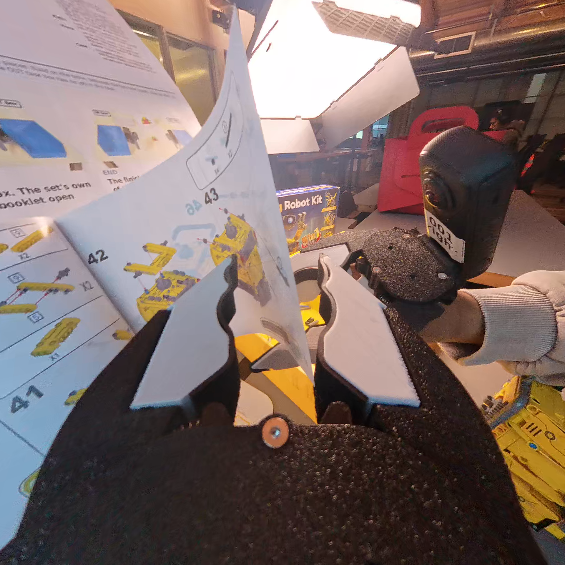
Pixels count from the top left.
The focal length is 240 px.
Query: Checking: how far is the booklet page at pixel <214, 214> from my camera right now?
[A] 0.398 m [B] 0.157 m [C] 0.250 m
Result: [B]
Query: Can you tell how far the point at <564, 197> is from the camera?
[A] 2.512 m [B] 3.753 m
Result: [B]
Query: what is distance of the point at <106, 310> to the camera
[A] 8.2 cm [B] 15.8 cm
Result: [B]
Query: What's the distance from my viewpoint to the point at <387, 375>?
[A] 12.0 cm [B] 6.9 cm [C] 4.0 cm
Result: [B]
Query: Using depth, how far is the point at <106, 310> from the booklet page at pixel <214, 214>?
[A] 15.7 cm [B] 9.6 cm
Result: [B]
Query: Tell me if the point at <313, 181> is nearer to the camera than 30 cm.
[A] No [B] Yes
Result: [A]
